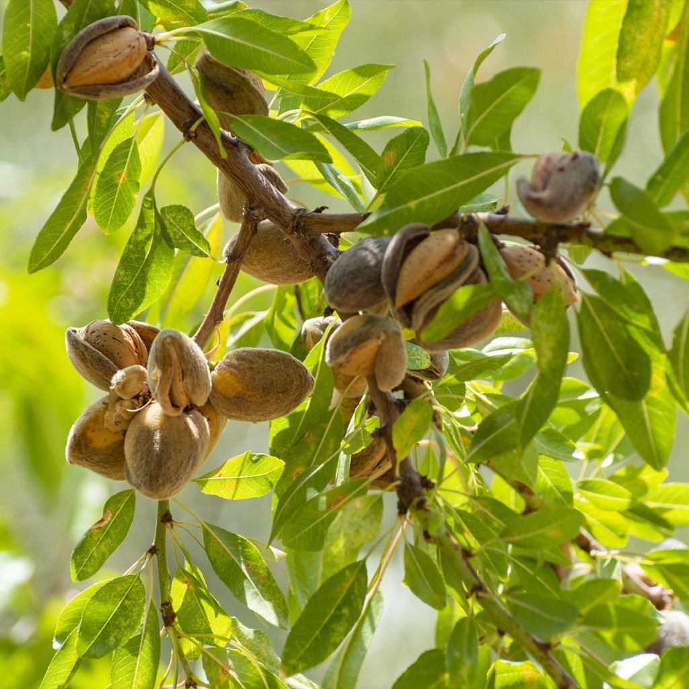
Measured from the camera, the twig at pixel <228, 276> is 0.49 meters away.
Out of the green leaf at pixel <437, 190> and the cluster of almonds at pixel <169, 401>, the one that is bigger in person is the cluster of almonds.
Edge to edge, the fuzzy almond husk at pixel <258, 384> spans 0.03 meters.
